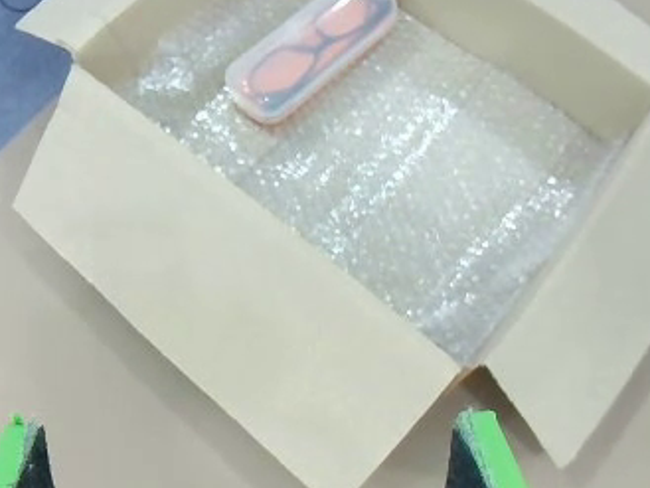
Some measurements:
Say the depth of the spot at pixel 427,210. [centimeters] 54.0
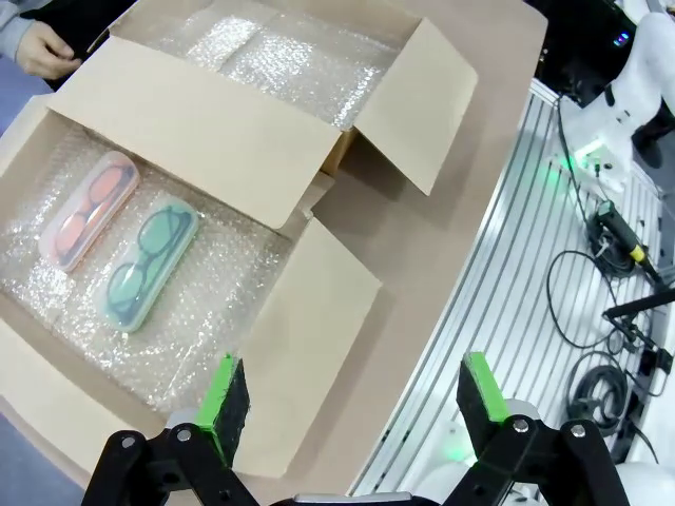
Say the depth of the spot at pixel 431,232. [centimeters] 47.9
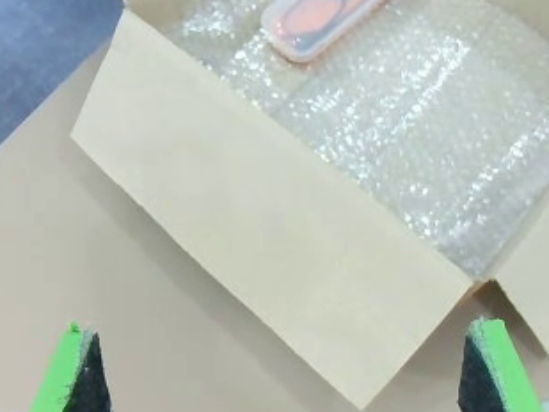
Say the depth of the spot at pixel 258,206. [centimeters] 46.4
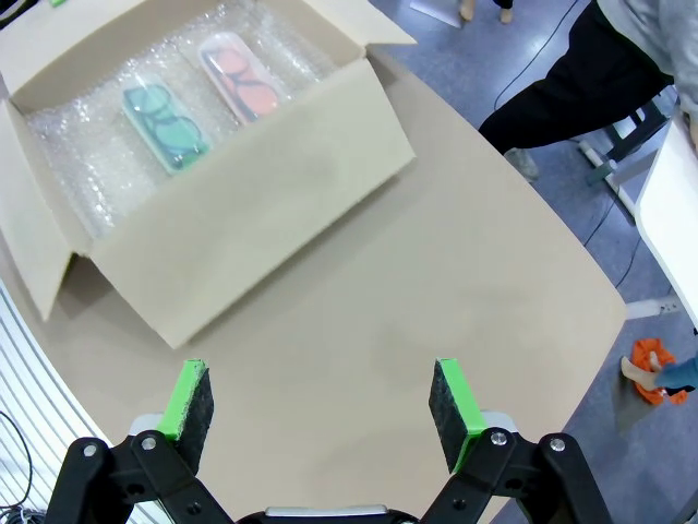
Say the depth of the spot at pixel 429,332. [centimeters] 43.2
